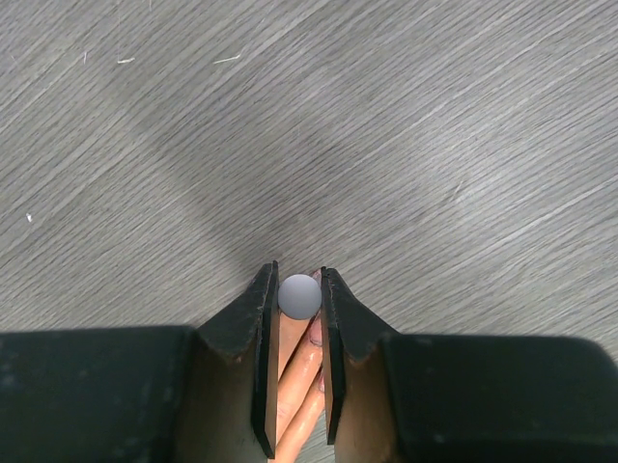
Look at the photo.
Is it the spot at (x=504, y=389) or the spot at (x=0, y=166) that's closer to the camera?

the spot at (x=504, y=389)

Taking depth into account, what's the distance between the spot at (x=261, y=149) and the spot at (x=181, y=224)?

0.054 meters

quick q: the spot at (x=261, y=149) under 0.08 meters from the cam? True or false?

false

